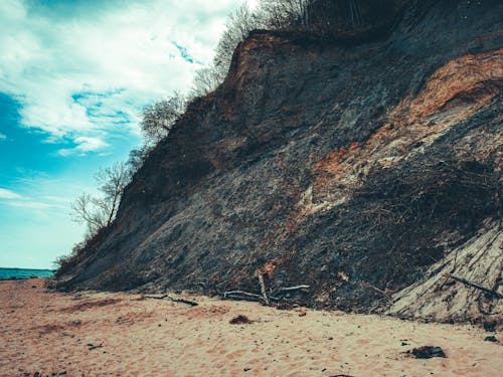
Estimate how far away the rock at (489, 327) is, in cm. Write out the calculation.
Endpoints: (482, 325), (497, 325)
Real size ≈ 27.7 cm
Apparent size = 497 - 482 = 15 px
Focal length ≈ 320 px
Depth = focal length · real size / apparent size = 320 · 27.7 / 15 = 590.9 cm
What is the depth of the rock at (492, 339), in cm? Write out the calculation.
Endpoints: (484, 338), (498, 340)
Real size ≈ 24.5 cm
Apparent size = √((498 - 484)² + (340 - 338)²) = 14 px
Depth = focal length · real size / apparent size = 320 · 24.5 / 14 = 560.0 cm
